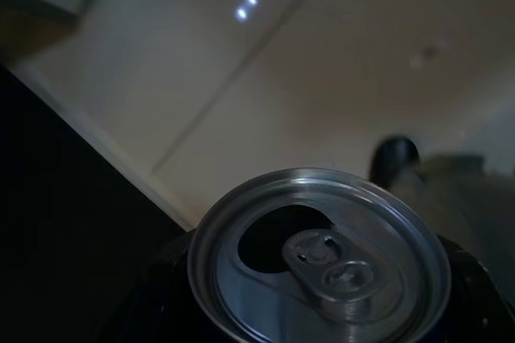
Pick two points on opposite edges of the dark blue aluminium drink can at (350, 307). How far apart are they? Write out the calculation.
Real size ≈ 4.3 cm
Edges: (200, 307), (445, 307)
Apparent size = 445 − 200 = 245 px
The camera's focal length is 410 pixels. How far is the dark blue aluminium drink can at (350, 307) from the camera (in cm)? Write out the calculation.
Distance from the camera = focal length × real size ÷ apparent size = 410 × 4.3 ÷ 245 = 7.2 cm
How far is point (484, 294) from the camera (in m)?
0.072
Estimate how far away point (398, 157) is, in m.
0.556
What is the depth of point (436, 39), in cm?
55.1
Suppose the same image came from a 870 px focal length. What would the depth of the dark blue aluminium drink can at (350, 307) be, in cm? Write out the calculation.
Distance from the camera = focal length × real size ÷ apparent size = 870 × 4.3 ÷ 245 = 15.3 cm
